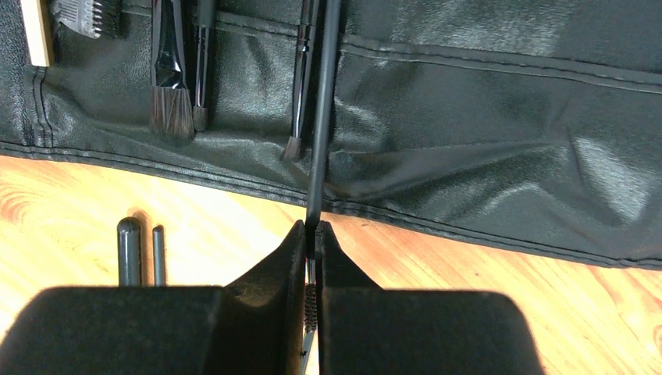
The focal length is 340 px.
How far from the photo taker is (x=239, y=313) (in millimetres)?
39

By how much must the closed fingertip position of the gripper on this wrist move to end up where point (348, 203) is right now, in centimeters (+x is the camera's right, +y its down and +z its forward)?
(1.5, -1.2, 0.2)

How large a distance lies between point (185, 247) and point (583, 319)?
0.667ft

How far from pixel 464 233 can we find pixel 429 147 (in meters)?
0.04

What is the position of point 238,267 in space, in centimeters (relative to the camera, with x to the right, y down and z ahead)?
(-4.6, 4.2, 17.4)

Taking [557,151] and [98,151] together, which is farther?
[98,151]

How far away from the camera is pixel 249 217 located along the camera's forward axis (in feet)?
0.54

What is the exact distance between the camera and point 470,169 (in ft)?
0.45

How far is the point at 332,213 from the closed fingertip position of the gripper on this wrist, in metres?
0.01

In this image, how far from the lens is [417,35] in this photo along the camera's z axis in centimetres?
12.4

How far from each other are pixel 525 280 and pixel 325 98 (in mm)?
128

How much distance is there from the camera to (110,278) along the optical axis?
18.6 cm

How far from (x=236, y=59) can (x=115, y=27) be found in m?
0.05

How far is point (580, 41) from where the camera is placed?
0.12 m

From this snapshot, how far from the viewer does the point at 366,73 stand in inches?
5.09

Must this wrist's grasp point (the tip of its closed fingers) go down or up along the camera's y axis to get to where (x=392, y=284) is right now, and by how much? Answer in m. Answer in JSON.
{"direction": "down", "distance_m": 0.030}

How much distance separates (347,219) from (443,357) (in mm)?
129

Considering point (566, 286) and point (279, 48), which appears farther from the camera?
point (566, 286)

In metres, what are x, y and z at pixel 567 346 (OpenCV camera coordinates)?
(0.124, 0.083, 0.171)

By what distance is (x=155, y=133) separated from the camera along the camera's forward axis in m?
0.14

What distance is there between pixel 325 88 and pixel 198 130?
0.187ft

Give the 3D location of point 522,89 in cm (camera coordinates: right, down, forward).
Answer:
(7.3, -3.6, 12.4)

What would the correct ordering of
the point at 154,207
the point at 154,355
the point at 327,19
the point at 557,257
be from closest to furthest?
the point at 154,355
the point at 327,19
the point at 557,257
the point at 154,207

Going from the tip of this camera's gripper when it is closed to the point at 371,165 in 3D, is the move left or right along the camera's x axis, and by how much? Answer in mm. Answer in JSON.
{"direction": "right", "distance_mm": 24}

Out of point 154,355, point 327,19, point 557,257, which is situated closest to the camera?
point 154,355

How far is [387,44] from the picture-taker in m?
0.13

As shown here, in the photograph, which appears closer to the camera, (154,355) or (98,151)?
(154,355)
